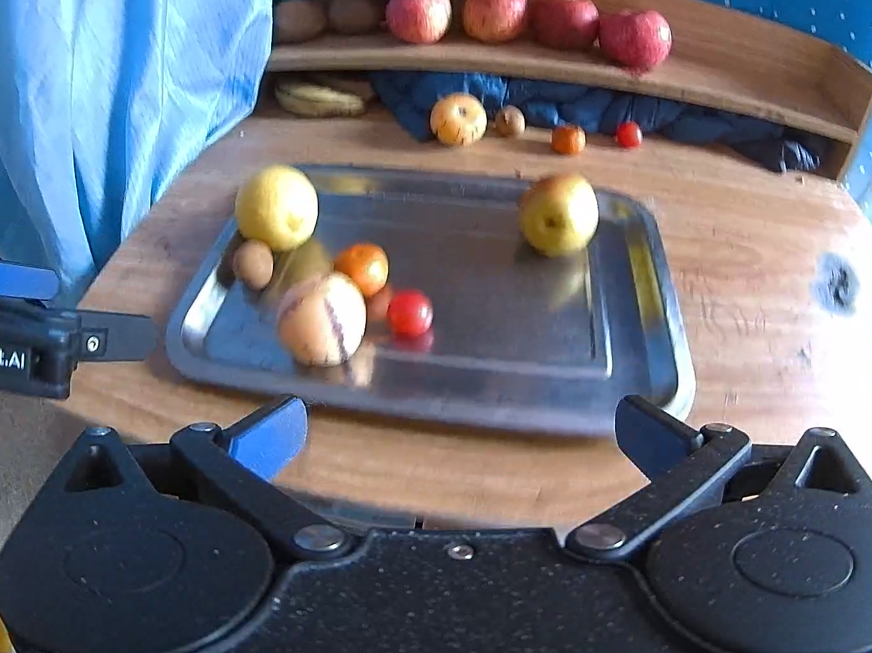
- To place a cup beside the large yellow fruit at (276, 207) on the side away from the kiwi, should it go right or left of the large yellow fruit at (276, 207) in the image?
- left
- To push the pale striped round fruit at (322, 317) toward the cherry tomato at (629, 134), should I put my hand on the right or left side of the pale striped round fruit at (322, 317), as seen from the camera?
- left
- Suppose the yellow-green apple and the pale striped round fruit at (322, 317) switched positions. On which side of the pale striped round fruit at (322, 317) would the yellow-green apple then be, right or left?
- left
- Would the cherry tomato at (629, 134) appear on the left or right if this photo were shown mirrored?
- left
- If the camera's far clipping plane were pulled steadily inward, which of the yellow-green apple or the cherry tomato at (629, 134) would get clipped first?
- the cherry tomato
